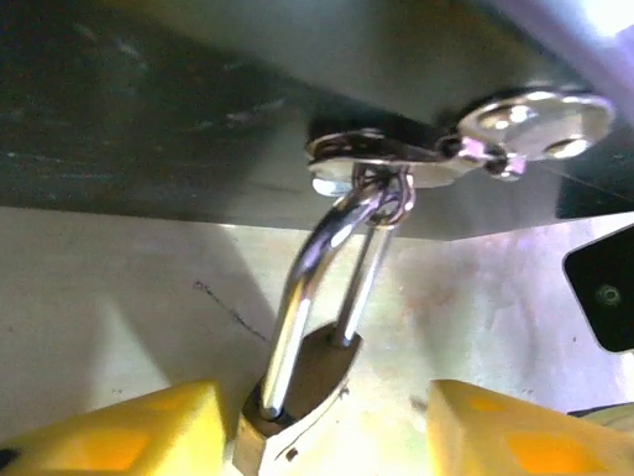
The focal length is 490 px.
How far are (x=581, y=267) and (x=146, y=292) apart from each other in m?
0.16

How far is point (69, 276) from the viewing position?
90 millimetres

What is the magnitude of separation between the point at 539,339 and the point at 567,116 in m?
0.20

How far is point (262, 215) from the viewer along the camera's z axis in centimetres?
10.7

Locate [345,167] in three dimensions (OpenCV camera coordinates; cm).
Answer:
(0.4, -0.9, 6.3)

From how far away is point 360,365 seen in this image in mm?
140

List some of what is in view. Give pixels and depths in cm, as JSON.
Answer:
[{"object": "padlock", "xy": [300, 402], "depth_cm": 9.1}, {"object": "clasp", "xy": [418, 155], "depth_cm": 5.8}]

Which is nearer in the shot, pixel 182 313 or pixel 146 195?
pixel 146 195

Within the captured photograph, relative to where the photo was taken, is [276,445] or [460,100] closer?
[460,100]

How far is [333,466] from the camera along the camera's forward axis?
0.418 feet

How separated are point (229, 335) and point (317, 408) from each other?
0.098 feet

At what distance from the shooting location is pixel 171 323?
4.02 inches

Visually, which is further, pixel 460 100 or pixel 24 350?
pixel 24 350

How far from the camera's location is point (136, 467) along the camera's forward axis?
0.203ft

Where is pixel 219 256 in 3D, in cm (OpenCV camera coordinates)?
(-2.3, 0.4, 11.2)

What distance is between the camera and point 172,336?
0.10m

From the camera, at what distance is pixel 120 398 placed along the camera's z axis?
93 millimetres

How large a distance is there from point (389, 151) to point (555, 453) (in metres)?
0.05
